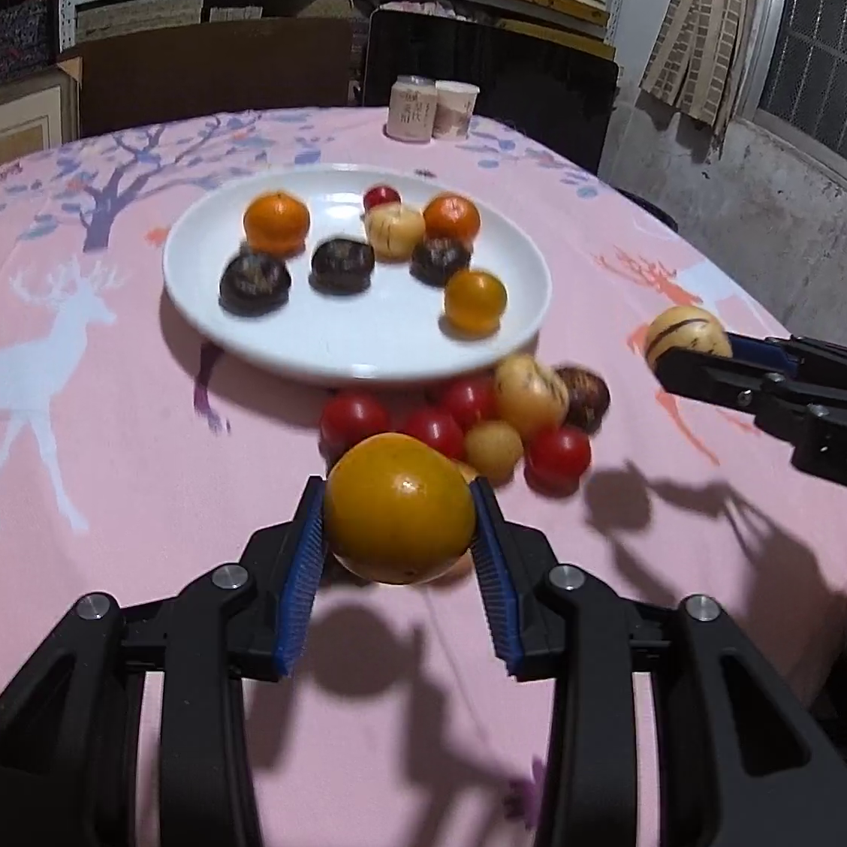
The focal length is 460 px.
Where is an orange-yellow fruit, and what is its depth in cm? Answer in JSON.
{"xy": [688, 327], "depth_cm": 15.4}
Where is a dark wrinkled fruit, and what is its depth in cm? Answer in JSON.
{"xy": [589, 392], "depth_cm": 24.0}
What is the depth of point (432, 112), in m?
0.562
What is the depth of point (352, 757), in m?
0.119
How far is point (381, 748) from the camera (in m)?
0.123
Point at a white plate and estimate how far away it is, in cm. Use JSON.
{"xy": [384, 334], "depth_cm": 27.0}
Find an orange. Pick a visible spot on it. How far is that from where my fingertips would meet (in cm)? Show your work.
Where the fingertips would meet: pixel (395, 497), depth ≈ 13.1 cm
Orange: pixel (396, 500), depth ≈ 9.7 cm
Forward = object depth − fingertip depth = 9.7 − 13.1 = -3.4 cm
Right of the fingertips ≈ 0.0 cm
Down from the fingertips ≈ -0.8 cm
Straight-line distance = √(forward² + right² + down²) = √((-3.4)² + 0.0² + (-0.8)²) = 3.5 cm
